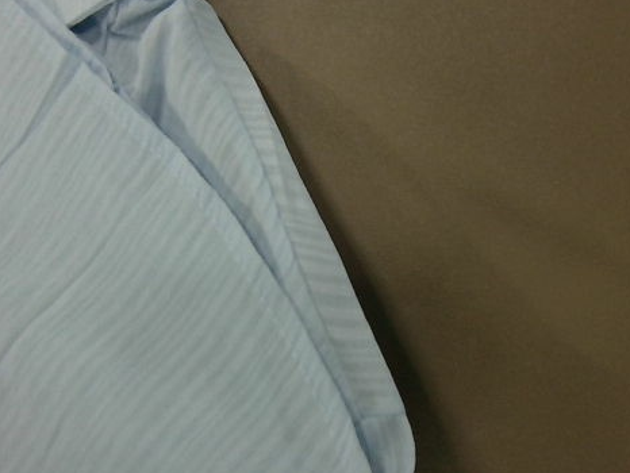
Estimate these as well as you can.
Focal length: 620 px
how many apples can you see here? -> none
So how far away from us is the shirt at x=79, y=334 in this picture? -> approximately 22.4 cm
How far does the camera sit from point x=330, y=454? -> approximately 18.7 cm
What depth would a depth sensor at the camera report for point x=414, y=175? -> approximately 19.4 cm
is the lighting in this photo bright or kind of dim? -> kind of dim
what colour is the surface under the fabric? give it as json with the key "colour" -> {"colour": "brown"}
